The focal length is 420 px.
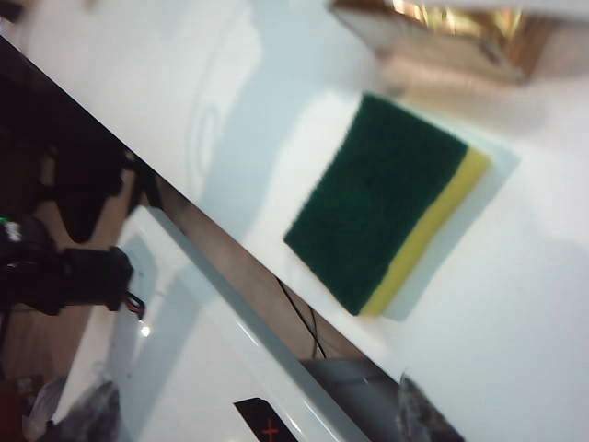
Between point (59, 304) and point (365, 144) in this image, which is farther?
point (59, 304)

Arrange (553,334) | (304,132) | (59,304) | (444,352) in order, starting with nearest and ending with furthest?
(553,334), (444,352), (304,132), (59,304)

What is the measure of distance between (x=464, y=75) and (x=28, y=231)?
38.5 cm

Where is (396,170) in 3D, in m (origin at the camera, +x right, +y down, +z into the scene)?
(0.048, -0.024, 0.209)

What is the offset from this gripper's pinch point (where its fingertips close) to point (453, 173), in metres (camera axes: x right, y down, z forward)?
(0.079, -0.058, 0.095)

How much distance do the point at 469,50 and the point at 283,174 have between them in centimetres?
15.8

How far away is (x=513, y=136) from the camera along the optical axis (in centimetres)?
19.6

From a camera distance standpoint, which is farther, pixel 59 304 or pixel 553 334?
pixel 59 304

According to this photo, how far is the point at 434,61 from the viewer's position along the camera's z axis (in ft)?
0.721

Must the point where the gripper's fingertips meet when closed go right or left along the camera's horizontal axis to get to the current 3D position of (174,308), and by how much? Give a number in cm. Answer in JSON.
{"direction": "left", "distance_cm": 10.7}

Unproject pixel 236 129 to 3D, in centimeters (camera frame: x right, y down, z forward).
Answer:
(-5.3, -7.6, 35.2)

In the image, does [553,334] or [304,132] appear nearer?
[553,334]

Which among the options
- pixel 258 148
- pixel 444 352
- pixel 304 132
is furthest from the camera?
pixel 258 148

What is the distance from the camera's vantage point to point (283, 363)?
295 mm

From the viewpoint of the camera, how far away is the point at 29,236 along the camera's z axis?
38.3cm

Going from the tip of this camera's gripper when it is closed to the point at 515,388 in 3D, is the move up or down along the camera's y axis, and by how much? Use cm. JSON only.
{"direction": "down", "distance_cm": 3.6}

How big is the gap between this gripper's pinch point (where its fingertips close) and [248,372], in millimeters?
227

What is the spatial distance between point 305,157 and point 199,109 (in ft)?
0.522

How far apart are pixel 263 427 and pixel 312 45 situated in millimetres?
268

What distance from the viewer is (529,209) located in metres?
0.187

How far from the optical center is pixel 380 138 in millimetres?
218

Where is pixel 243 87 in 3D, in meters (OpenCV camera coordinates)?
(-0.047, -0.111, 0.351)

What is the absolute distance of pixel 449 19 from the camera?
6.60 inches

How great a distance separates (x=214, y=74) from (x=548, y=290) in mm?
321

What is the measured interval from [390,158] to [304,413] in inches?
6.72

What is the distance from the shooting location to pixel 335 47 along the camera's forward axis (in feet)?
0.925

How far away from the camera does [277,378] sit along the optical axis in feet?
0.950
